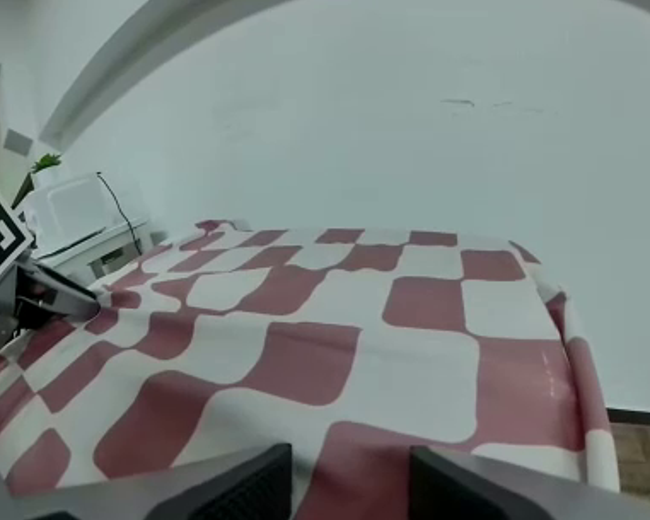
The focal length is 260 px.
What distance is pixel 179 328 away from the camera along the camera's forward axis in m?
0.186

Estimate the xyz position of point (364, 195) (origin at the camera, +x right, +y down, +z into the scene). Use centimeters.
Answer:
(10.7, -18.3, 72.3)

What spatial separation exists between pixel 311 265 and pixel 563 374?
0.233 m

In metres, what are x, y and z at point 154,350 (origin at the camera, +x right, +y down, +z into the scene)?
(-0.129, 0.061, 0.168)

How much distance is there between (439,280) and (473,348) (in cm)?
8.0

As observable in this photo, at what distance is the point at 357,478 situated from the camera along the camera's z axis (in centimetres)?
8.8

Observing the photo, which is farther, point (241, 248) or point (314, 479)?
point (241, 248)

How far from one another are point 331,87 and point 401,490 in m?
0.797

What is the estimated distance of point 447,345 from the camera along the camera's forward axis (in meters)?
0.137

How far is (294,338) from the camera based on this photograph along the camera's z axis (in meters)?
0.157

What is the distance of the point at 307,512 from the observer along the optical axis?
3.13 inches

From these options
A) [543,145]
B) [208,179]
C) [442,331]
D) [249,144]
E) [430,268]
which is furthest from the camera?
[208,179]

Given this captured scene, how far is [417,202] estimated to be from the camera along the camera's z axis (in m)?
0.668

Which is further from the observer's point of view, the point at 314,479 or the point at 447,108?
the point at 447,108

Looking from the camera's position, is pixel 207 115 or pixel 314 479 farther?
pixel 207 115

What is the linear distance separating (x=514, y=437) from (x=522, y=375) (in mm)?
38

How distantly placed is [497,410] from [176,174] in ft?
3.940

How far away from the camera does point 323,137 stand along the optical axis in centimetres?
71.0

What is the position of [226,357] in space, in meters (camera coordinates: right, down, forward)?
(-0.064, 0.059, 0.152)

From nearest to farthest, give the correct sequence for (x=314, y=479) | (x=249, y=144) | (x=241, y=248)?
(x=314, y=479) < (x=241, y=248) < (x=249, y=144)

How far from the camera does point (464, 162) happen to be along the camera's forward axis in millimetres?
583

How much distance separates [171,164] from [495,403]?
1.222 metres

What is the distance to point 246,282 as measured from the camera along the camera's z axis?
25.1cm
